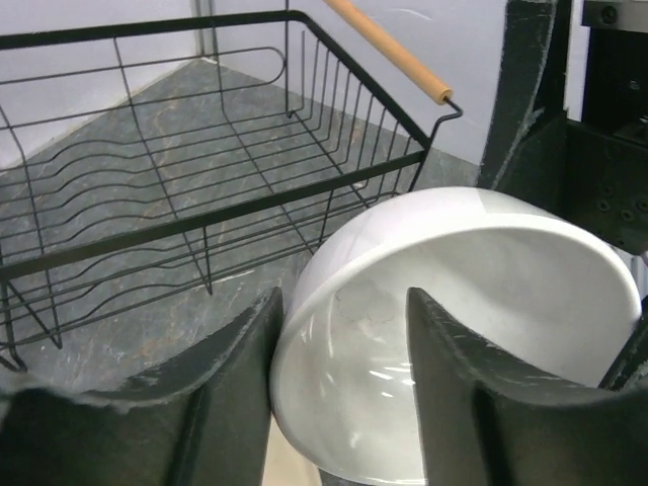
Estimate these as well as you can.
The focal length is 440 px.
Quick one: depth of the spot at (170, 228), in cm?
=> 33.2cm, roughly.
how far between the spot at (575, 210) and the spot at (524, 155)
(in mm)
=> Roughly 48mm.
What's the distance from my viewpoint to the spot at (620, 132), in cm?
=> 15.5cm from the camera.
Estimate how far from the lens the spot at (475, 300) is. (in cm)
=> Close to 16.3cm.
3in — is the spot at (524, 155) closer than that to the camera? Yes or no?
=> no
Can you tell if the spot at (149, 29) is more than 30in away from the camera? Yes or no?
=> no
